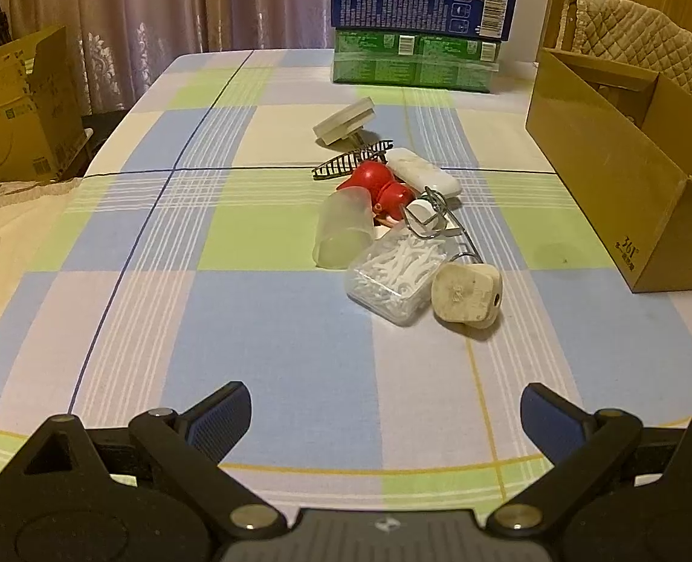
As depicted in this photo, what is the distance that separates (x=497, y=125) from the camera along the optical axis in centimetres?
59.5

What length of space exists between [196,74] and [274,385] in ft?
2.13

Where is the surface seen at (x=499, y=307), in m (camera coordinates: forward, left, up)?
(0.353, -0.125, -0.022)

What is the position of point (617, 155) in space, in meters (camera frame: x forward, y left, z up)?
(0.367, -0.260, 0.123)

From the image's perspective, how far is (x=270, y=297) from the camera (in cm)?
35.9

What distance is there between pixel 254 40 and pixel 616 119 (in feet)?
4.86

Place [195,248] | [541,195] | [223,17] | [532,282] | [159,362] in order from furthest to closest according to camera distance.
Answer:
[223,17]
[541,195]
[195,248]
[532,282]
[159,362]

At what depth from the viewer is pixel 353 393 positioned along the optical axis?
29.7 centimetres

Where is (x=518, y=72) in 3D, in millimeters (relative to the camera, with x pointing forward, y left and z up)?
(769, -331, 412)

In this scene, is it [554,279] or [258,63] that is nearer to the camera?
[554,279]

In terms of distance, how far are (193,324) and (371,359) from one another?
0.459ft

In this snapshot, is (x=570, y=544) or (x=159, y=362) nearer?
(x=570, y=544)

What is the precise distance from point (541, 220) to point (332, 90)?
0.39 meters

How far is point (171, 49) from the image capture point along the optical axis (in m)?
1.51

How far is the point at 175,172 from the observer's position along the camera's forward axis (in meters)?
0.50

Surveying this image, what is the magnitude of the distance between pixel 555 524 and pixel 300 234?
0.38 meters

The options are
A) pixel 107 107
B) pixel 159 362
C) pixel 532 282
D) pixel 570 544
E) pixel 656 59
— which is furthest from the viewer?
pixel 107 107

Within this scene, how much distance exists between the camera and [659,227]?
31.3 centimetres

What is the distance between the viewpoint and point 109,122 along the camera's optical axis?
1565 millimetres

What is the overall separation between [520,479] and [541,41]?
35.62 inches

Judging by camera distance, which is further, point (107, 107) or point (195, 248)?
point (107, 107)

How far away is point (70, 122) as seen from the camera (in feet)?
3.72

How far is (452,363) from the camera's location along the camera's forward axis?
1.029 ft
